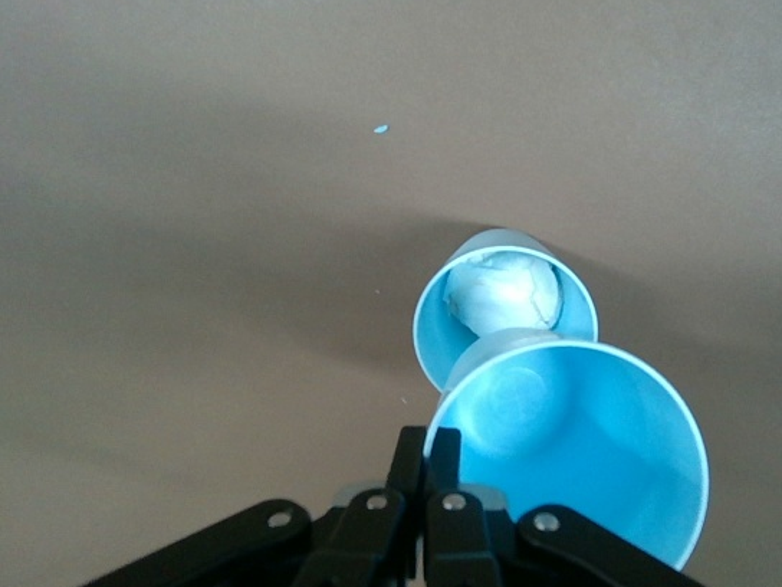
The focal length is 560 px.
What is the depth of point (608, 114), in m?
0.280
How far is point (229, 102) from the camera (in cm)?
28.8
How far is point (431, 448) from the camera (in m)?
0.146
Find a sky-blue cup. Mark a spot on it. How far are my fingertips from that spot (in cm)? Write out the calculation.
Where the fingertips would meet: at (429, 480), depth ≈ 16.4 cm
Sky-blue cup: at (569, 422), depth ≈ 21.6 cm
Forward = object depth − fingertip depth = 21.6 − 16.4 = 5.2 cm
Right of the fingertips ≈ 5.1 cm
Down from the fingertips ≈ -0.3 cm
Total distance = √(forward² + right² + down²) = √(5.2² + 5.1² + (-0.3)²) = 7.3 cm
